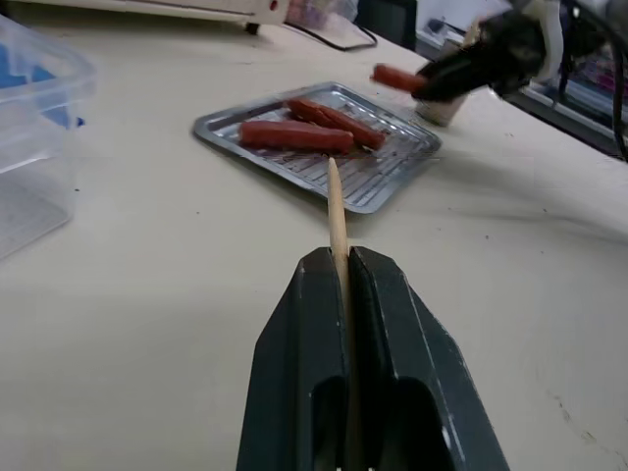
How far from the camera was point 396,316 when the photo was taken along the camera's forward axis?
67mm

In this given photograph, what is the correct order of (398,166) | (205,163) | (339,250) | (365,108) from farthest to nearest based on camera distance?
(365,108)
(398,166)
(205,163)
(339,250)

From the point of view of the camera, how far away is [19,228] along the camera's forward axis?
15.5 cm

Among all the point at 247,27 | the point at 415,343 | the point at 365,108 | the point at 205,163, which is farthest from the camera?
the point at 247,27

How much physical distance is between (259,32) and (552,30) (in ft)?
1.298

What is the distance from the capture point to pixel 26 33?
0.153 metres

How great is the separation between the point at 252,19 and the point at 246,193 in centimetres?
36.9

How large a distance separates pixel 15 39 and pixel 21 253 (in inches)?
3.44

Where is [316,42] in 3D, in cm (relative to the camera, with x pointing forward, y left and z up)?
(61.8, -1.0, 31.4)

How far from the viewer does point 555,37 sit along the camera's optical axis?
0.307m

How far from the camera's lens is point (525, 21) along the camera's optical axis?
0.312m

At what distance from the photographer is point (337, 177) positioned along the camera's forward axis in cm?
13.5

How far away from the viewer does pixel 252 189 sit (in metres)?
0.239

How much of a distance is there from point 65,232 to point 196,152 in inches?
4.08

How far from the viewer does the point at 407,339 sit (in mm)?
64

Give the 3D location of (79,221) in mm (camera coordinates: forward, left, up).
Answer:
(177, 105, 8)

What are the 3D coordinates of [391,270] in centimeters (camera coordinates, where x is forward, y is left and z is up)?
(7.9, -1.6, -0.7)

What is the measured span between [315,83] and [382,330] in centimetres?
43.0

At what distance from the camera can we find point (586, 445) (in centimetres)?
17.2

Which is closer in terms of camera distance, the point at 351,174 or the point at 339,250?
the point at 339,250

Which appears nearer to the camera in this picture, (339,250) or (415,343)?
(415,343)

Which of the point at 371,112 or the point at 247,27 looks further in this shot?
the point at 247,27
